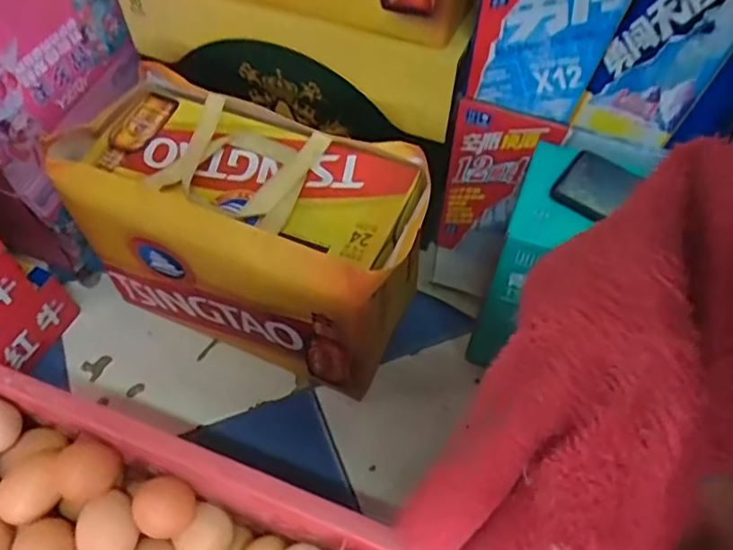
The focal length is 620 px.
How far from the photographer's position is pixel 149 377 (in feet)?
2.632

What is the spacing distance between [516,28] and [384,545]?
495mm

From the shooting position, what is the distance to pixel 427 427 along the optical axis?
0.787 m

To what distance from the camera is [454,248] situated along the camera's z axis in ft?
2.823

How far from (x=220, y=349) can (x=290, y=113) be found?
323 mm

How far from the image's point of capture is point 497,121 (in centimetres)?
70.3

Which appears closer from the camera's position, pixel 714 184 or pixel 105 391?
pixel 714 184

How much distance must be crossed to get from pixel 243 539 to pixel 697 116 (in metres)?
0.566

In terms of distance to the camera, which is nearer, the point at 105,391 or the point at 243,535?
the point at 243,535

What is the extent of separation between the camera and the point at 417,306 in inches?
33.62

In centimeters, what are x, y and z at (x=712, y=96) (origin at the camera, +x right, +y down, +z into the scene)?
(32.2, -16.6, 57.5)

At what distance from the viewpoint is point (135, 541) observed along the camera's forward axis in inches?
17.20

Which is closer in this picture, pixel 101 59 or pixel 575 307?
pixel 575 307

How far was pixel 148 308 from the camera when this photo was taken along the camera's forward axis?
2.726 ft

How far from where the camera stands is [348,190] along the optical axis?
2.230 feet

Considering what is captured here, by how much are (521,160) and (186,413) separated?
518mm

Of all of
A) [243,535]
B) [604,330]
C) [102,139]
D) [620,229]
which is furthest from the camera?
[102,139]

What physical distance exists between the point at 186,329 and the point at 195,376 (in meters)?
0.076

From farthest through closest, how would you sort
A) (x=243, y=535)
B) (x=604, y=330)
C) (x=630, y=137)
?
1. (x=630, y=137)
2. (x=243, y=535)
3. (x=604, y=330)

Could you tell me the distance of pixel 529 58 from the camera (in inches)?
24.74

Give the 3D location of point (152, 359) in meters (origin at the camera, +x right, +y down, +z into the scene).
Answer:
(-0.281, 0.111, 0.813)

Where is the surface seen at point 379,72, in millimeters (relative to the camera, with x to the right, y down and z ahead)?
(15, -227, 693)

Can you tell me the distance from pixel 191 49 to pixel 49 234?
31.3 cm
